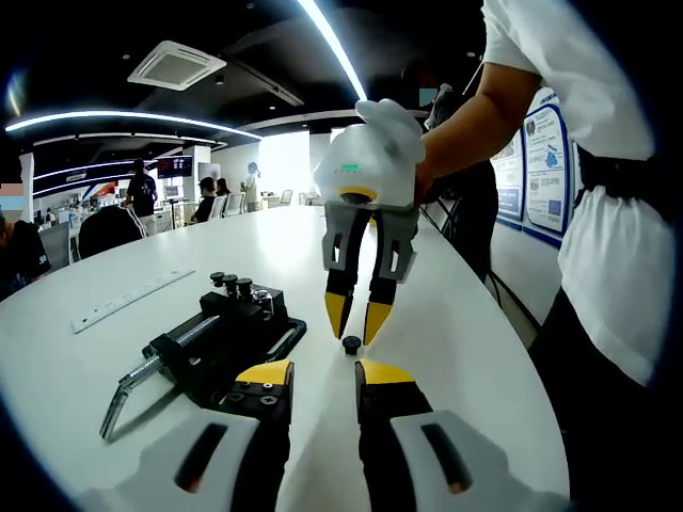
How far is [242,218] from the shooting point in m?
1.20

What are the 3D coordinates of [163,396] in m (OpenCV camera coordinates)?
(-0.147, 0.120, 0.125)

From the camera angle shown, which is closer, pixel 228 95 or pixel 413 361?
pixel 413 361

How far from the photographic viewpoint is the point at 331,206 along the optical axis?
0.677 ft

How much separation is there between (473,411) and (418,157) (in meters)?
0.20

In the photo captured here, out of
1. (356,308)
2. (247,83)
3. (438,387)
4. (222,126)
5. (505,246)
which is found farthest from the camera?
(222,126)

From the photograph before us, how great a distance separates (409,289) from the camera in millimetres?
357

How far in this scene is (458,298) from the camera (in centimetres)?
31.9

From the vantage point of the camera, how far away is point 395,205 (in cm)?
16.6

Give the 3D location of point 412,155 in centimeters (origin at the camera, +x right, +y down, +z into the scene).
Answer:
(5.4, -7.0, 13.3)

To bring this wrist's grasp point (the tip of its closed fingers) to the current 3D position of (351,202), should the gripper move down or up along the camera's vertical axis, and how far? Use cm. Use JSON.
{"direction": "up", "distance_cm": 10.0}

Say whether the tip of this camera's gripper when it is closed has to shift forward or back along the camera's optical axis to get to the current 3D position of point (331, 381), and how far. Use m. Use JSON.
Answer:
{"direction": "forward", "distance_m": 0.059}

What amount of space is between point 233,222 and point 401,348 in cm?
106.7

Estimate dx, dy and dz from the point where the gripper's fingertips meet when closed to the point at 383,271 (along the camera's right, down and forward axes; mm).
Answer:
(41, -47, 79)

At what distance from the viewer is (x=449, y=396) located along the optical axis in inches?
5.74

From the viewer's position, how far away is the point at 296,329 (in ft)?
0.79

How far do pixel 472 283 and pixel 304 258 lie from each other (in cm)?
36.5

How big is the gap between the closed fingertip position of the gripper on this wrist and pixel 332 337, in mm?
124

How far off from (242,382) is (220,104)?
4929 mm

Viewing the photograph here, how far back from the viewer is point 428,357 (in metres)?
0.20

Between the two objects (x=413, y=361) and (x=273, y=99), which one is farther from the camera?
(x=273, y=99)

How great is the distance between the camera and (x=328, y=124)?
476.1cm

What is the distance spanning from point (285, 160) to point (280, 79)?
8.214 feet

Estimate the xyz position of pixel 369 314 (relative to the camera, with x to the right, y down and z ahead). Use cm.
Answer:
(3.4, 5.1, 19.9)

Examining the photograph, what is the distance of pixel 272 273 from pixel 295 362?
0.24m

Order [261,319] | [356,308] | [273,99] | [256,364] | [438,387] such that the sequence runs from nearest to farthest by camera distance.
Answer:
[438,387], [256,364], [261,319], [356,308], [273,99]
